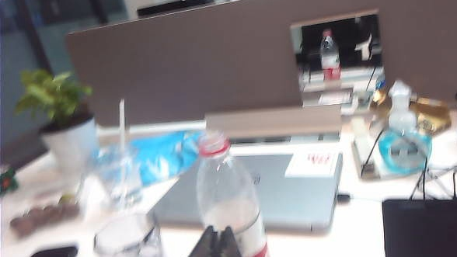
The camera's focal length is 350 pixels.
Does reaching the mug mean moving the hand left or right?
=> Left
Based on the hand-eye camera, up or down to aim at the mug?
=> Down
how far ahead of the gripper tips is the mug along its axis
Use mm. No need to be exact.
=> 193 millimeters
